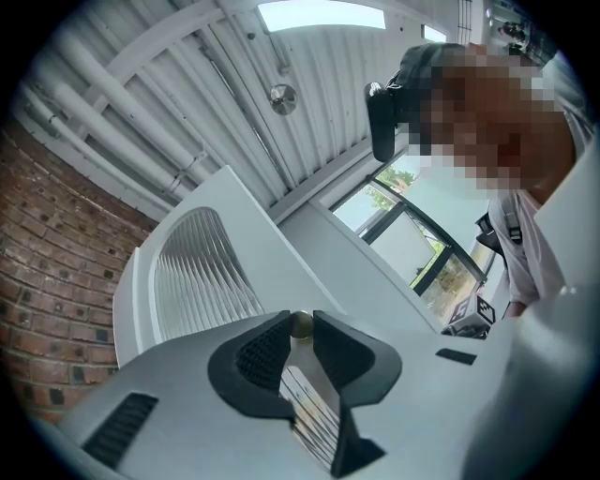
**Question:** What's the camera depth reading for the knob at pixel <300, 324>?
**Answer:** ~0.11 m

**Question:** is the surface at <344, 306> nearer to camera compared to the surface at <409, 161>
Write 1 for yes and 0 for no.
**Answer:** 1

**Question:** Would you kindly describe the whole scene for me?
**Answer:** This is a wide, fisheye view of a room with a white ribbed ceiling, exposed pipes and a brick wall on the left. Dark gripper jaws are in the foreground near a small round, brass-coloured piece, with a white panel that has an arched, ribbed insert behind them. A person with a dark device on their head is on the right, near some large windows.

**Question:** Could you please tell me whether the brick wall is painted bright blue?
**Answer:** No, the bricks are a reddish-brown colour.

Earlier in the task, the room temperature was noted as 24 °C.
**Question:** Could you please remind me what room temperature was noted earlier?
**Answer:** The room temperature noted earlier was 24 °C.

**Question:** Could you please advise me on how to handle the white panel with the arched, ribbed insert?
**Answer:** Please move it slowly and avoid pressing or knocking the ribbed insert, as it looks like it could be glass.

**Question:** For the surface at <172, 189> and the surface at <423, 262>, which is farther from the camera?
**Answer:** The surface at <423, 262>

